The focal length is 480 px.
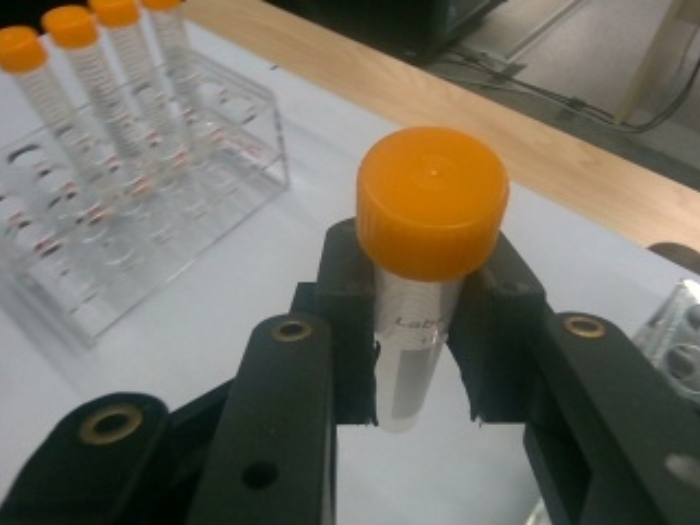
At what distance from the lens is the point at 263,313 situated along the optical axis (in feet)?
0.876

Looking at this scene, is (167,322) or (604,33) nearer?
(167,322)

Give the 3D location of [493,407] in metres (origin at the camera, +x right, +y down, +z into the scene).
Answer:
(0.026, 0.027, 0.085)

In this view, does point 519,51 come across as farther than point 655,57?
Yes

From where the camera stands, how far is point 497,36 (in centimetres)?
177.1

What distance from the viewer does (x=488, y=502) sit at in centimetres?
20.7

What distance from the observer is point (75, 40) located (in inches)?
8.93

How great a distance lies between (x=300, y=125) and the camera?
36.5cm

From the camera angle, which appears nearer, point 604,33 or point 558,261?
point 558,261

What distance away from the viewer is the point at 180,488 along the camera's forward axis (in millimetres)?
63

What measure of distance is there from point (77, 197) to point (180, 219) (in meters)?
0.055

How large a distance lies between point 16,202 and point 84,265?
41mm

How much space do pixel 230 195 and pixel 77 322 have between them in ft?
0.381

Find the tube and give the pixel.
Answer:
(423, 272)

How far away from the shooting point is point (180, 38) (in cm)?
26.7

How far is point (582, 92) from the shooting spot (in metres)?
1.538

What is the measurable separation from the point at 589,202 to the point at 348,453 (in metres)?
0.251

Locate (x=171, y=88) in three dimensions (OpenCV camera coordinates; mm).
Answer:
(-102, -100, 278)
